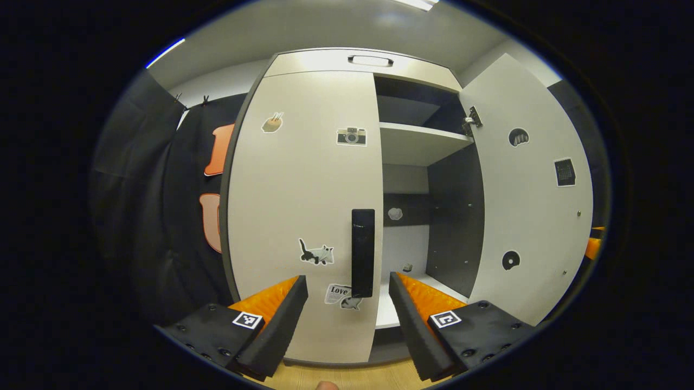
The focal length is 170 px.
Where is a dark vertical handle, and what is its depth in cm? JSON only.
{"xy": [362, 214], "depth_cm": 21.7}
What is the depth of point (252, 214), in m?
0.245
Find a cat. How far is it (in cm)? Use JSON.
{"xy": [319, 255], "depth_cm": 24.4}
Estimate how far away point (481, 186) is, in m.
0.301
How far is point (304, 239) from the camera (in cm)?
24.5
